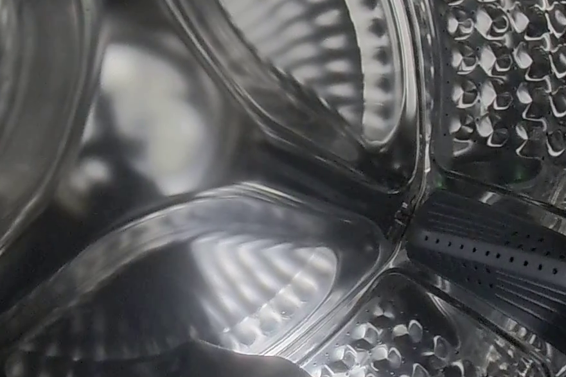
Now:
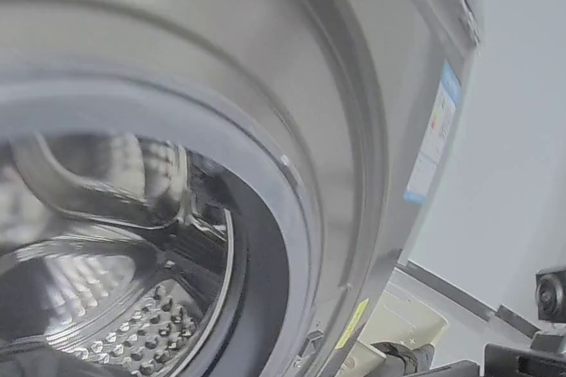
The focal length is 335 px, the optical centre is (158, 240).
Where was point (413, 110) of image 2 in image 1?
out of view
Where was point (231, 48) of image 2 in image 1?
out of view
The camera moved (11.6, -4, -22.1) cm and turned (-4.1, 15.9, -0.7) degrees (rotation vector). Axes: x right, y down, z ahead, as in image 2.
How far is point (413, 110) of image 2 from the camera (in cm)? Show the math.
In image 1: out of view, so can't triangulate
Depth ≈ 19.3 cm
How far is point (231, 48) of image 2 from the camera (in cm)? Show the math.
In image 1: out of view, so can't triangulate
Depth ≈ 12.1 cm
